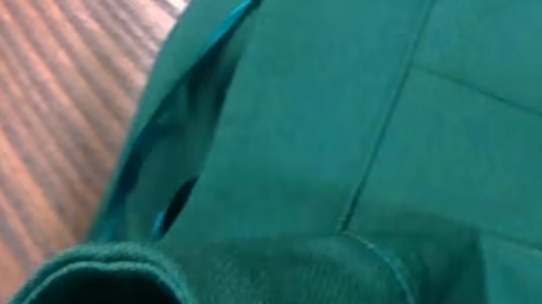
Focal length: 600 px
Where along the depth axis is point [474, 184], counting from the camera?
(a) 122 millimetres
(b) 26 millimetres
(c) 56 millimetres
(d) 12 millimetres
(a) 122 millimetres
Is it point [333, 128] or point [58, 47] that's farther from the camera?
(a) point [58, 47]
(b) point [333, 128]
(a) point [58, 47]
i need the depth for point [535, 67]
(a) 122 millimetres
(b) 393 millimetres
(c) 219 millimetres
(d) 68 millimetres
(a) 122 millimetres
